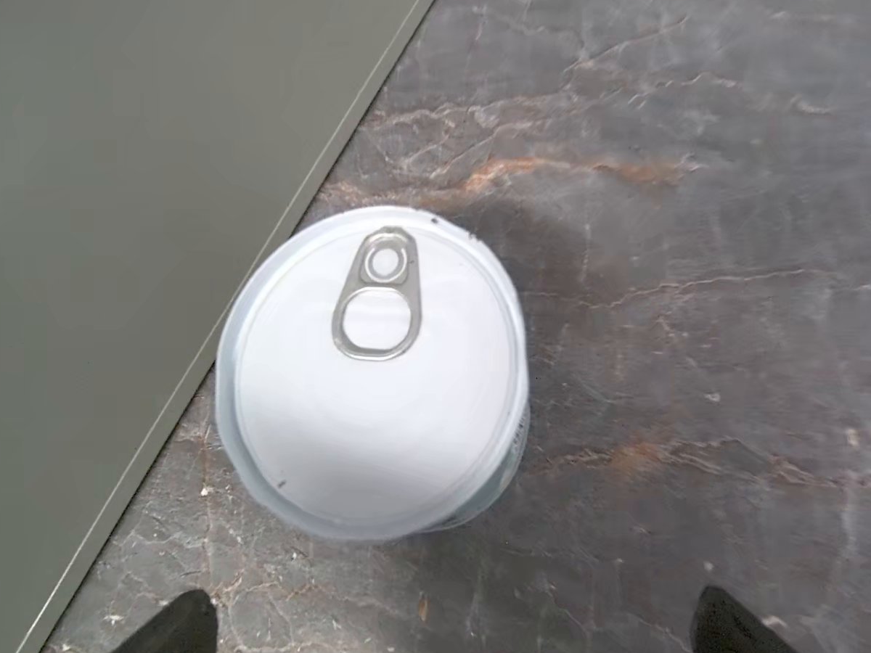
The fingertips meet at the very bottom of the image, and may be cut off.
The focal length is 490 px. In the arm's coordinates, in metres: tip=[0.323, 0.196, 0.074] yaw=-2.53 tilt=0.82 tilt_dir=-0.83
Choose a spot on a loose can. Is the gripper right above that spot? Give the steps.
Loose can: pixel (371, 375)
Going straight down, the gripper lands at: (475, 589)
Error right in the image ≈ -0.019 m
Error up in the image ≈ 0.048 m
Image right, in the arm's axes = (cos(yaw), sin(yaw)) = (cos(-2.53), sin(-2.53)) = (-0.819, -0.574)
Image up, in the arm's axes = (-sin(yaw), cos(yaw)) = (0.574, -0.819)
Move = error right × image right + error up × image up = -0.019 × (-0.819, -0.574) + 0.048 × (0.574, -0.819) = (0.043, -0.028) m
Goal = tip + move = (0.323, 0.196) + (0.043, -0.028) = (0.366, 0.168) m
Distance to move = √(0.043² + (-0.028)²) = 0.051 m
Lined up (within 0.02 m)? 0.051 ≥ 0.02, so no
